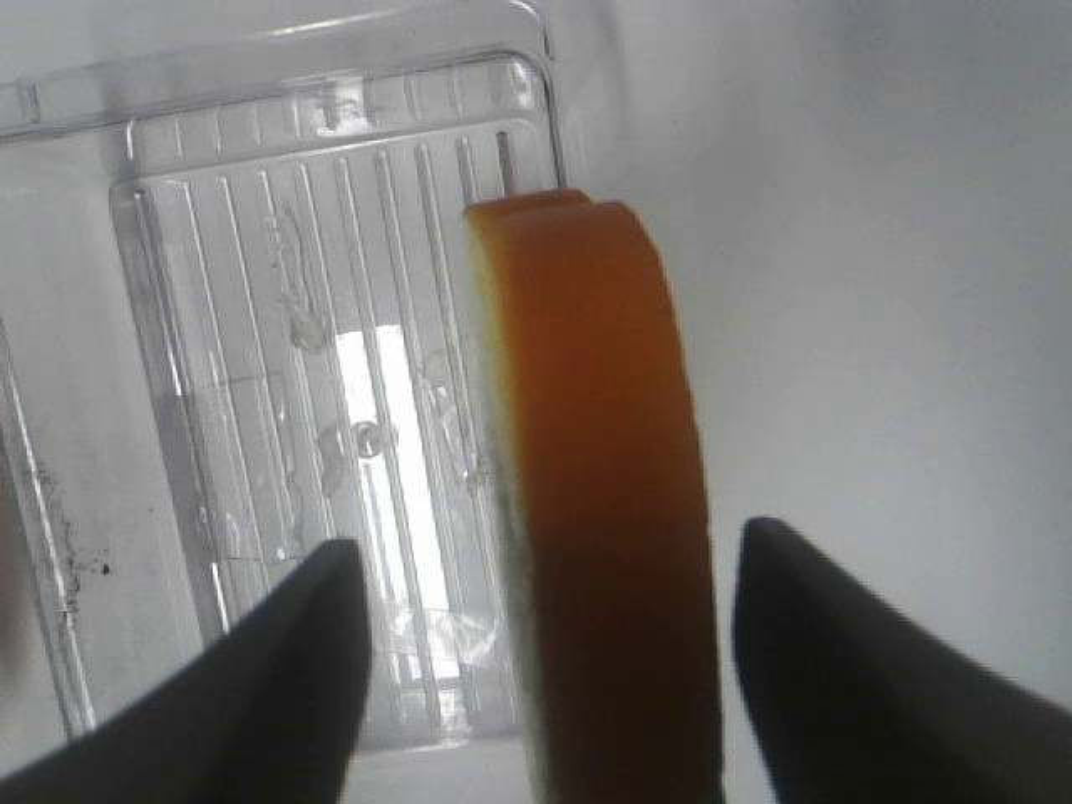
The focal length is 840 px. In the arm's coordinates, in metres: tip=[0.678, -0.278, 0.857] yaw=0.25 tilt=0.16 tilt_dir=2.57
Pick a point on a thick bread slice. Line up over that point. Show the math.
Thick bread slice: pixel (603, 505)
Where the gripper would land: (572, 387)
Offset right in the image ≈ 0.009 m
Offset up in the image ≈ 0.026 m (measured in the arm's xy plane; from this camera angle, the point appears below the landing spot)
Image right, in the arm's axes = (cos(yaw), sin(yaw)) = (cos(0.25), sin(0.25)) = (0.969, 0.247)
Image up, in the arm's axes = (-sin(yaw), cos(yaw)) = (-0.247, 0.969)
Move = offset right × image right + offset up × image up = 0.009 × (0.969, 0.247) + 0.026 × (-0.247, 0.969) = (0.002, 0.027) m
New position = tip + move = (0.678, -0.278) + (0.002, 0.027) = (0.680, -0.251) m
Distance to move = √(0.002² + 0.027²) = 0.027 m
Lined up before moving (within 0.02 m)? 0.027 ≥ 0.02, so no
